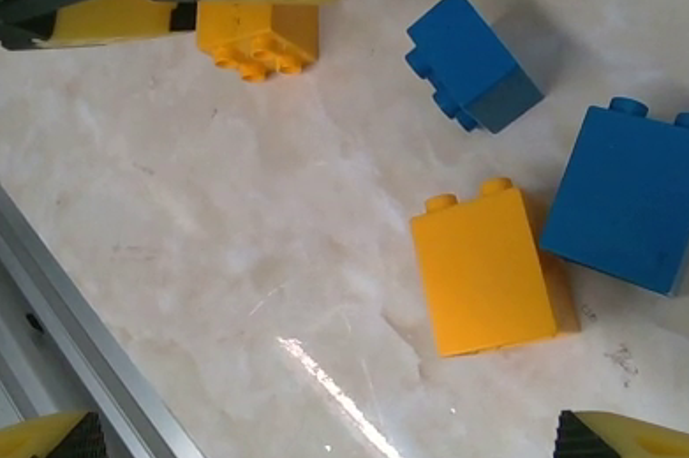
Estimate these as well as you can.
Prompt: Tell me how far into the scene the blue lego at (481, 88) sits, measured from the camera. Measure in centimeters. Digits only.
Response: 18.9

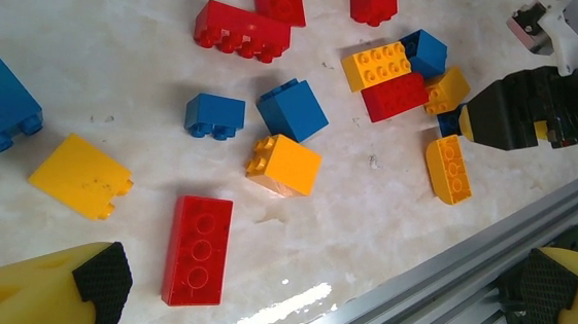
Prompt: Tell me how far into the scene the blue brick at (292, 113) sits, measured from the camera. Measure in centimeters. Digits only.
Response: 29.3

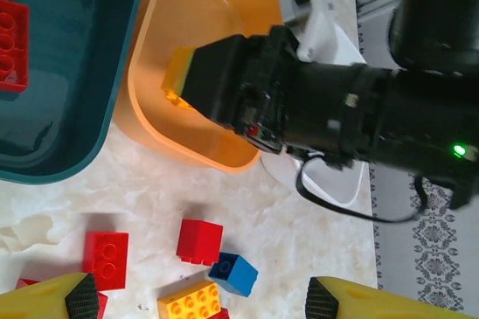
Prompt: Tell me how far into the scene the blue lego at (233, 273) sits, measured from the camera. Measure in centimeters. Digits only.
Response: 36.7

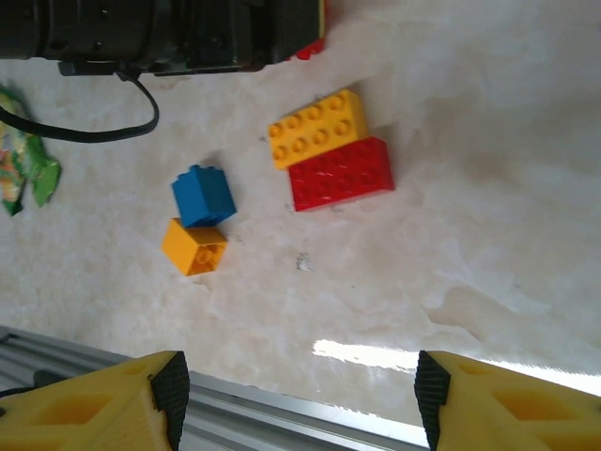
Prompt: Tell me how far into the scene the blue lego at (201, 190) sits, measured from the camera. Measure in centimeters. Digits only.
Response: 27.8

